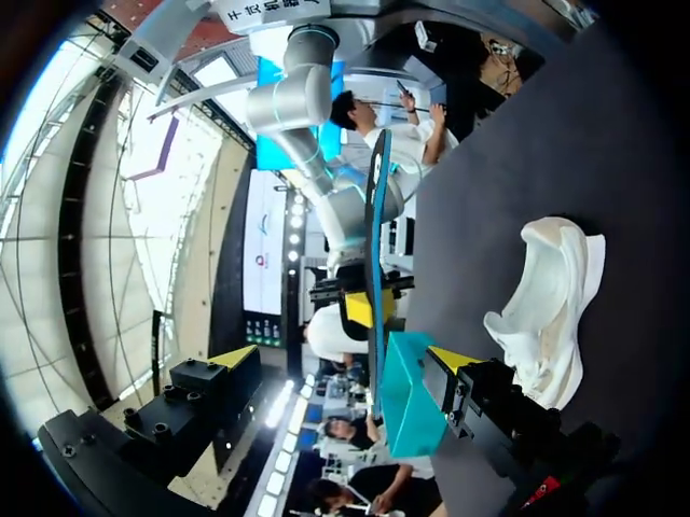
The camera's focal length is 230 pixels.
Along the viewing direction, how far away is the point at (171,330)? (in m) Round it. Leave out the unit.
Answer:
4.02
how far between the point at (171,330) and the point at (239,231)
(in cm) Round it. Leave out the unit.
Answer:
323
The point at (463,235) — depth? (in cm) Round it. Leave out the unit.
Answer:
57
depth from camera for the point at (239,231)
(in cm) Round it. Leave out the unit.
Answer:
584
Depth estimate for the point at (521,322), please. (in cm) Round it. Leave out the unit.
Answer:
20
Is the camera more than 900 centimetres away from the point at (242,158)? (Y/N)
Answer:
N.
